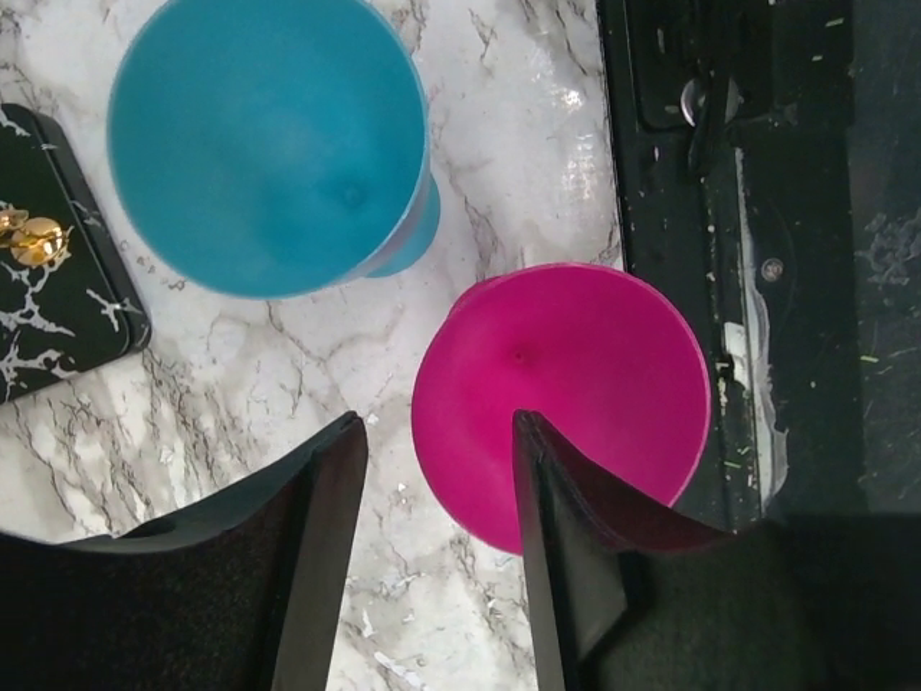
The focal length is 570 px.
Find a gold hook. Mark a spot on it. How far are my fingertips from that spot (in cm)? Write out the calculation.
Where the fingertips would meet: at (438, 423), depth ≈ 14.9 cm
Gold hook: at (36, 241), depth ≈ 28.9 cm
Forward = object depth - fingertip depth = 28.9 - 14.9 = 14.0 cm
Right of the fingertips ≈ -21.5 cm
Down from the fingertips ≈ -7.6 cm
Straight-line distance = √(forward² + right² + down²) = √(14.0² + (-21.5)² + (-7.6)²) = 26.8 cm
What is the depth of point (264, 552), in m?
0.07
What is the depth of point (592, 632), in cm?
6.6
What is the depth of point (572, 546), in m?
0.08
